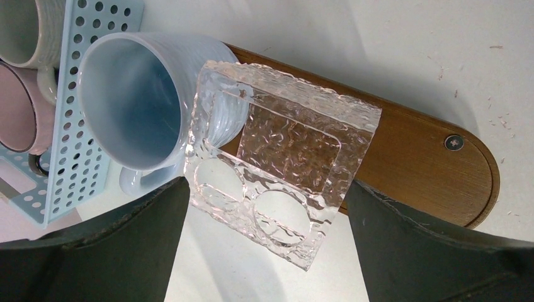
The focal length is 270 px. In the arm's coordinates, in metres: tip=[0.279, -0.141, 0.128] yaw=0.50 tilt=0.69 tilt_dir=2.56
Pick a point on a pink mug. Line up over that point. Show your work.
Pink mug: pixel (17, 138)
Where the gripper would land: (312, 139)
Gap right in the image: about -0.304 m
Gap up in the image: about -0.005 m
Image right, in the arm's axes = (cos(yaw), sin(yaw)) = (cos(0.50), sin(0.50)) = (0.878, 0.479)
Image up, in the arm's axes = (-sin(yaw), cos(yaw)) = (-0.479, 0.878)
Move = gap right * image right + gap up * image up = -0.304 * (0.878, 0.479) + (-0.005) * (-0.479, 0.878) = (-0.265, -0.150) m
Goal = tip + move = (0.279, -0.141) + (-0.265, -0.150) = (0.014, -0.291) m
Length of the move = sqrt((-0.265)^2 + (-0.150)^2) = 0.305 m
Lined up before moving (within 0.02 m)? 0.305 >= 0.02, so no
